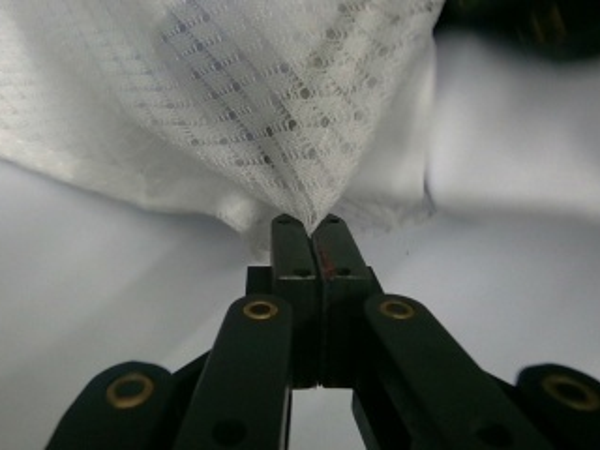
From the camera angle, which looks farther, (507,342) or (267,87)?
(507,342)

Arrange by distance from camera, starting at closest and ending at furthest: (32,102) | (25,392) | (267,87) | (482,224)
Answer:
(267,87)
(25,392)
(32,102)
(482,224)

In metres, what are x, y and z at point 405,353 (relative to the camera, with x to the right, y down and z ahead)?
(0.016, 0.019, 0.062)

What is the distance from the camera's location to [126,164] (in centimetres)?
16.1

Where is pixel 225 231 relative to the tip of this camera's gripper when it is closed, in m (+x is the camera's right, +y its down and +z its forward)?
(-0.031, -0.004, 0.051)

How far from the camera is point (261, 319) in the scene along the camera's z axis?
0.227 feet

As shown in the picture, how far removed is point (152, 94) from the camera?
0.424 feet

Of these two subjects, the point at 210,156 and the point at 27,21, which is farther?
the point at 27,21

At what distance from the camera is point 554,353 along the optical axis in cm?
17.9

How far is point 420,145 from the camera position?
166 millimetres

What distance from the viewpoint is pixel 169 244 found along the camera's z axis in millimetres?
159

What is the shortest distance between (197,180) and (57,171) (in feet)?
0.204

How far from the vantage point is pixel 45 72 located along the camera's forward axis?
0.161 m

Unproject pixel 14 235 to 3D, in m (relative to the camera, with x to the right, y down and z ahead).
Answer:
(-0.112, 0.004, 0.148)

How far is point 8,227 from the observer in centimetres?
14.8

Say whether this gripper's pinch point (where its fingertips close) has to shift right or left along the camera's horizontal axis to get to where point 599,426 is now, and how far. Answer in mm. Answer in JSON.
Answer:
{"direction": "right", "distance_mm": 36}

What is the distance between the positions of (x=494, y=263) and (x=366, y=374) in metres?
0.132

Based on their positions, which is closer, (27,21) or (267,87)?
(267,87)

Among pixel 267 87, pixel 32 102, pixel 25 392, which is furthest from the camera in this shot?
pixel 32 102

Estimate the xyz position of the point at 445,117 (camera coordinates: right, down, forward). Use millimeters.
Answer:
(58, -43, 169)

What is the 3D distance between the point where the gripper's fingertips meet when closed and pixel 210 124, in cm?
4.5

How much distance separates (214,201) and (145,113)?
1.50 inches

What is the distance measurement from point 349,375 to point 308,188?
4.5 centimetres

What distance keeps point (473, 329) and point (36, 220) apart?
18.4cm

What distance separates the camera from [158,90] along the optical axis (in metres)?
0.127

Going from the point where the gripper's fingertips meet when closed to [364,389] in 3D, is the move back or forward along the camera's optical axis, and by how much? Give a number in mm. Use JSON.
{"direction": "back", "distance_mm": 37}

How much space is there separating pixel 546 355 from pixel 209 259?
0.146 metres
